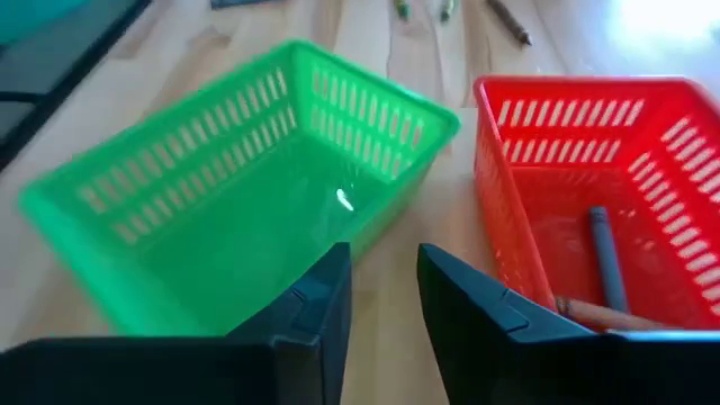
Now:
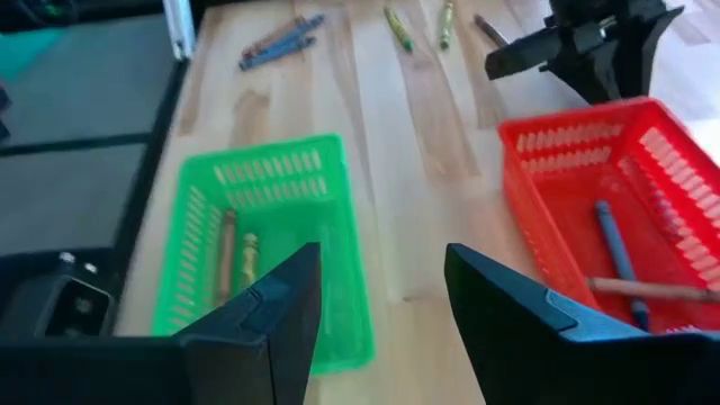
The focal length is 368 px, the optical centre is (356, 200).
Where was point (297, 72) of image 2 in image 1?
[272, 20]
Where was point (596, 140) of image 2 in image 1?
[604, 127]
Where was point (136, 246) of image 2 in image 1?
[9, 166]
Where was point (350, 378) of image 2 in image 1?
hidden
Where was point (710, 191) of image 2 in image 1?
out of view
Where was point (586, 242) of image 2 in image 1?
[570, 256]
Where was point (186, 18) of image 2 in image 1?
out of view
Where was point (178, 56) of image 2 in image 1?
out of view
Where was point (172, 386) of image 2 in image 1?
on the gripper
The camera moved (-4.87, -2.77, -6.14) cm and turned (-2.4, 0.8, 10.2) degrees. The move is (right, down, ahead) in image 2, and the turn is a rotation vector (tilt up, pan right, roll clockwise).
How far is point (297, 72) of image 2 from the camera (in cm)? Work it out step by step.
Same point in image 1: (272, 20)
Lens distortion: small
Corrected for the turn = (272, 20) rotated by (2.4, -0.8, -10.2) degrees = (232, 19)
Parallax in x = 232 - 297 = -65 px
Pixels from centre = 232 - 356 = -124 px
Depth = (focal length · move right - pixels from centre · move ahead) / parallax = (368 · (-4.87) - (-124) · (-6.14)) / (-65) = (-1792.16 - 761.36) / (-65) = -2553.52 / (-65) = 39.3 cm
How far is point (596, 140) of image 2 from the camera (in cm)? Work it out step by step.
Same point in image 1: (604, 127)
Lens distortion: small
Corrected for the turn = (604, 127) rotated by (2.4, -0.8, -10.2) degrees = (581, 69)
Parallax in y = 69 - 140 = -71 px
Pixels from centre = 69 - 200 = -131 px
Depth = (focal length · move down - pixels from centre · move ahead) / parallax = (368 · (-2.77) - (-131) · (-6.14)) / (-71) = (-1019.36 - 804.34) / (-71) = -1823.7 / (-71) = 25.7 cm
